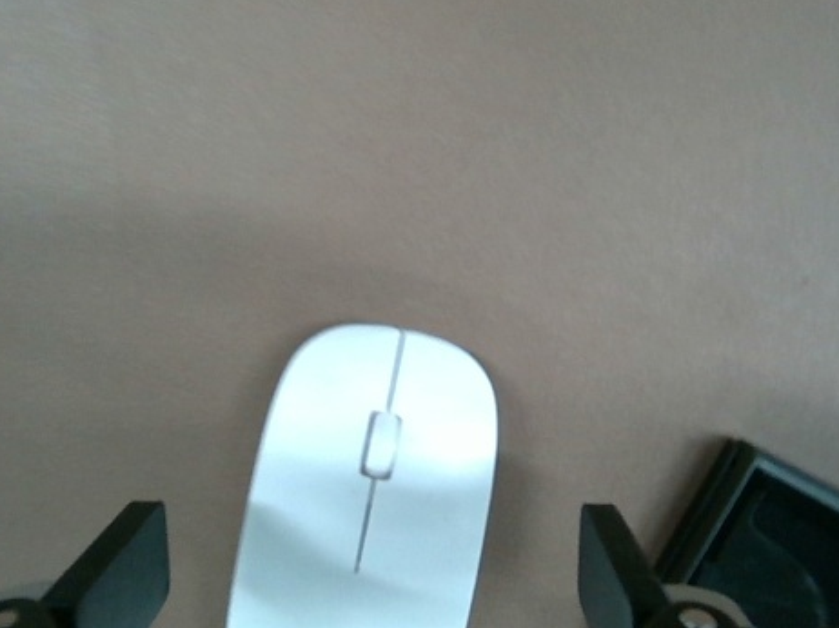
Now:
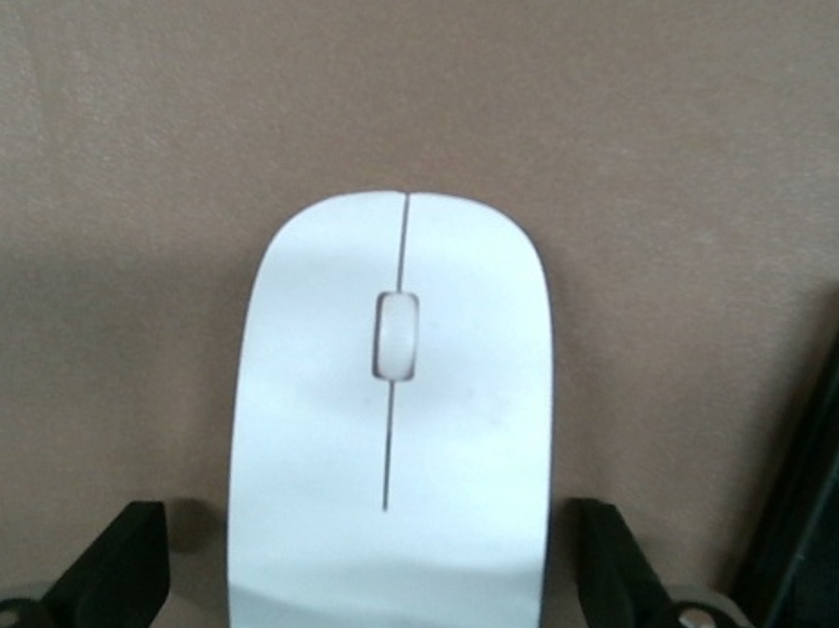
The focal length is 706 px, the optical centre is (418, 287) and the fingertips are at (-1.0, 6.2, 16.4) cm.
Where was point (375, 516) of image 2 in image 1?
[349, 576]
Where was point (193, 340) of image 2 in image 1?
[221, 412]
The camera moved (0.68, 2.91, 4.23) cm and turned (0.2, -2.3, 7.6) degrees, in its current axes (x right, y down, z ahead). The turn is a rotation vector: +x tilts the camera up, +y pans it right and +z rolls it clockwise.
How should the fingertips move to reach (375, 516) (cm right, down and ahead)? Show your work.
Match in image 1: (349, 576)
Lens distortion: small
Without the rotation = (349, 576) rotated by (-0.2, 2.3, -7.6) degrees = (416, 583)
Shift in y = 583 − 516 = 67 px
Pixels from centre = 583 − 287 = 296 px
Depth = (focal length × move down − pixels from centre × move ahead) ÷ shift = (706 × 2.91 − 296 × 4.23) ÷ 67 = (2054.46 − 1252.08) ÷ 67 = 802.38 ÷ 67 = 12.0 cm
Right of the camera = (x − centre x) × depth ÷ focal length = (375 − 418) × 12.0 ÷ 706 = -0.7 cm
Down from the camera = (y − centre y) × depth ÷ focal length = (516 − 287) × 12.0 ÷ 706 = 3.9 cm
From the fingertips = (right, down, depth) − fingertips = (-0.7, 3.9, 12.0) − (-1.0, 6.2, 16.4) = (0.3, -2.3, -4.4) cm
Is that point where the fingertips would close? no
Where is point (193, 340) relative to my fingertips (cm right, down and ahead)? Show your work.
Match in image 1: (221, 412)
Lens distortion: small
Without the rotation = (221, 412) rotated by (-0.2, 2.3, -7.6) degrees = (269, 436)
Shift in y = 436 − 340 = 96 px
Pixels from centre = 436 − 287 = 149 px
Depth = (focal length × move down − pixels from centre × move ahead) ÷ shift = (706 × 2.91 − 149 × 4.23) ÷ 96 = (2054.46 − 630.27) ÷ 96 = 1424.19 ÷ 96 = 14.8 cm
Right of the camera = (x − centre x) × depth ÷ focal length = (193 − 418) × 14.8 ÷ 706 = -4.7 cm
Down from the camera = (y − centre y) × depth ÷ focal length = (340 − 287) × 14.8 ÷ 706 = 1.1 cm
From the fingertips = (right, down, depth) − fingertips = (-4.7, 1.1, 14.8) − (-1.0, 6.2, 16.4) = (-3.7, -5.1, -1.6) cm
Is that point where the fingertips would close? no
